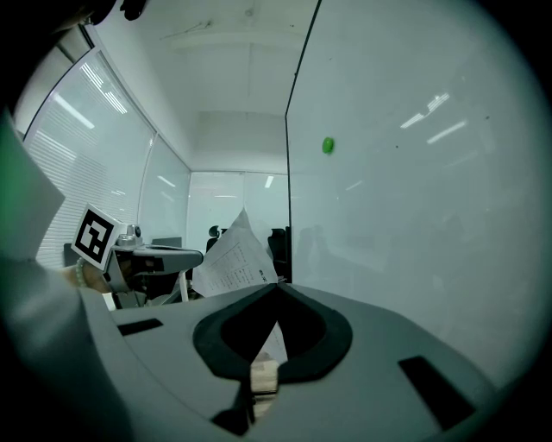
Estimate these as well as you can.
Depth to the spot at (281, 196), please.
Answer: The camera is 9.0 ft from the spot at (281, 196).
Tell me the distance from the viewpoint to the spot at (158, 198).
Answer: I'd estimate 4.6 ft.
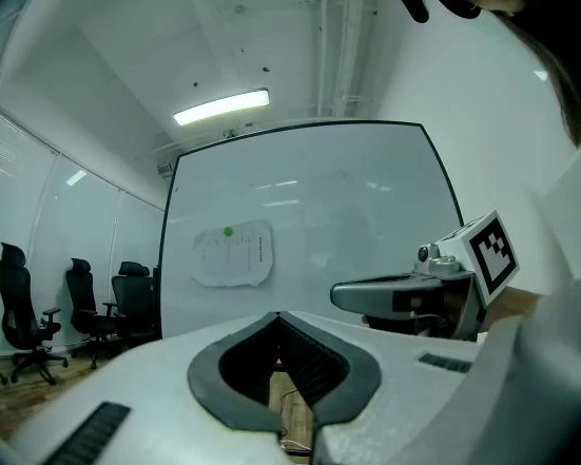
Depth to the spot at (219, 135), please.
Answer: The camera is 7.5 ft from the spot at (219, 135).
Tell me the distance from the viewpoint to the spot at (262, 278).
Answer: I'd estimate 1.6 ft.
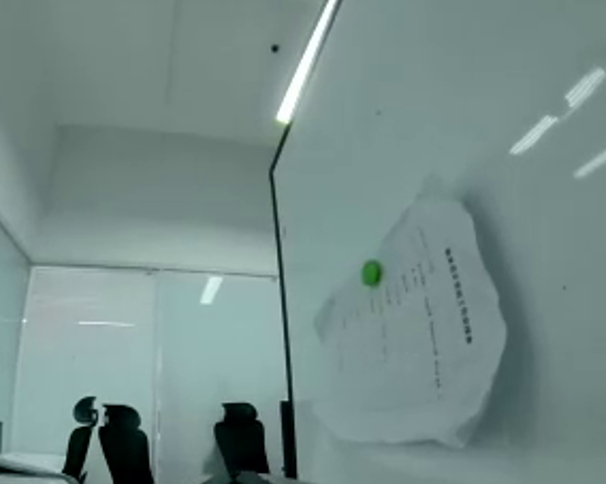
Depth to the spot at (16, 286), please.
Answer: The camera is 6.1 ft from the spot at (16, 286).
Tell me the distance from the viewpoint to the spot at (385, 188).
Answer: I'd estimate 1.2 ft.
